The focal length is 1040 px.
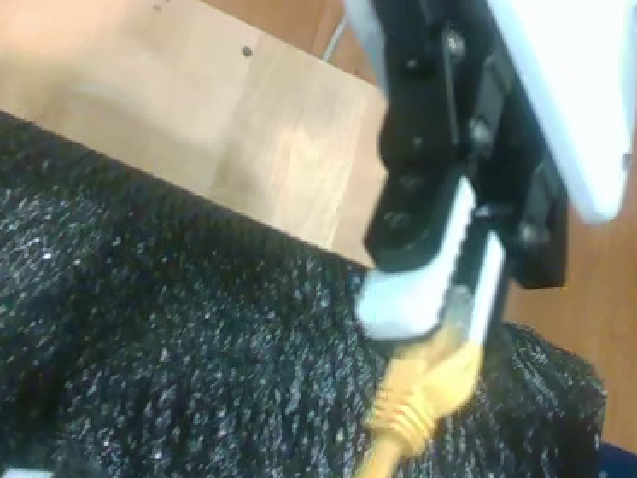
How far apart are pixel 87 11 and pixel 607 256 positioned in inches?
51.97

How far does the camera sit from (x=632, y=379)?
5.722ft

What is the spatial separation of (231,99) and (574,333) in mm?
1164

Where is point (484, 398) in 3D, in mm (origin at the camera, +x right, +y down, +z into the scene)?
(93, 90, 580)

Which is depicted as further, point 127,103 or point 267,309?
point 127,103

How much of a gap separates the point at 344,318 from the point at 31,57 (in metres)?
0.257

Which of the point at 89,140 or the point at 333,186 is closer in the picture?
the point at 89,140

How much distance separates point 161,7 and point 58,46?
0.080 metres

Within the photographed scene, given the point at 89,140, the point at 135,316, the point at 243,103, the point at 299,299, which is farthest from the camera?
the point at 243,103

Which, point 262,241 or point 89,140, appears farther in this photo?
point 89,140

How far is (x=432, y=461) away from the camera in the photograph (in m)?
0.555

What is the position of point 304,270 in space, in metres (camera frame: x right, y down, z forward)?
(-0.007, 0.017, 0.559)

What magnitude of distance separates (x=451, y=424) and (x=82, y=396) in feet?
0.649

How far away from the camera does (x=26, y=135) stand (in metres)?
0.519

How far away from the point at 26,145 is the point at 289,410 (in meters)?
0.183

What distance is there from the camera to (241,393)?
52.2cm

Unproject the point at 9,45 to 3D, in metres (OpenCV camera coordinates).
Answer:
(-0.185, -0.117, 0.644)

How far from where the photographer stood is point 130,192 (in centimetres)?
53.5

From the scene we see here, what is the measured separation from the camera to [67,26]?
0.665 metres

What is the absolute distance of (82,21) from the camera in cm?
67.2

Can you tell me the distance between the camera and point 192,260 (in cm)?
53.5

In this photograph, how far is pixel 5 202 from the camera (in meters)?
0.503

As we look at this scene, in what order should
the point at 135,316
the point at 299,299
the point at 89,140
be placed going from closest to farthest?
the point at 135,316, the point at 299,299, the point at 89,140
